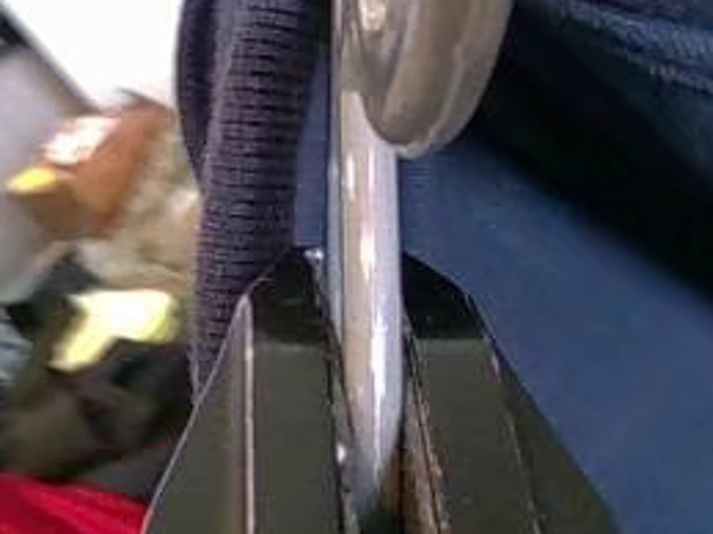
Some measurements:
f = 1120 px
From the camera's point of view, which is nearer: the point at x=494, y=34 or the point at x=601, y=216?
The point at x=494, y=34.
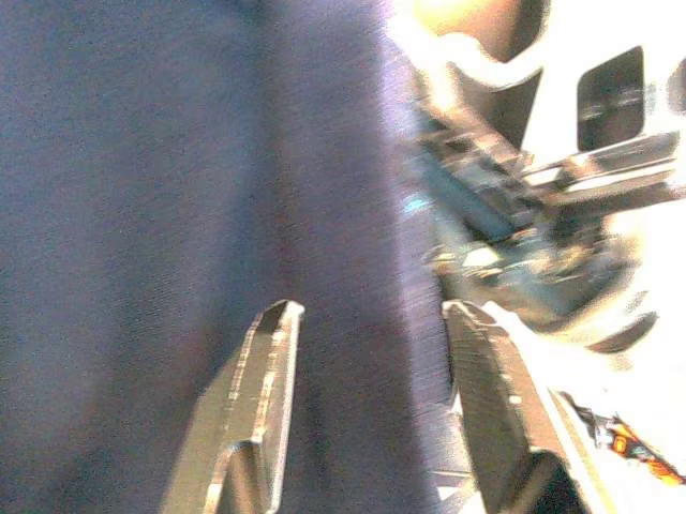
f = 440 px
From the camera's point of view, which is nearer: the point at x=415, y=402 or the point at x=591, y=450?
The point at x=591, y=450.
